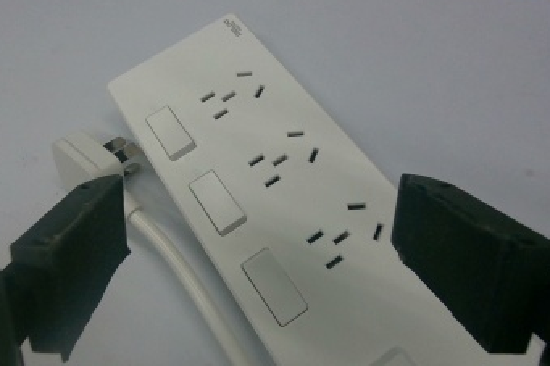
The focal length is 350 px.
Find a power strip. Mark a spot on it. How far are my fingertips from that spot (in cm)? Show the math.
Where the fingertips would meet: at (254, 192), depth ≈ 11.2 cm
Power strip: at (283, 194), depth ≈ 15.9 cm
Ahead = object depth - fingertip depth = 15.9 - 11.2 = 4.7 cm
Right of the fingertips ≈ 1.7 cm
Down from the fingertips ≈ 0.4 cm
Straight-line distance = √(ahead² + right² + down²) = √(4.7² + 1.7² + 0.4²) = 5.0 cm
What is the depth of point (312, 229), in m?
0.152
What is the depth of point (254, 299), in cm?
14.3
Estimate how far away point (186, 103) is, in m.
0.183
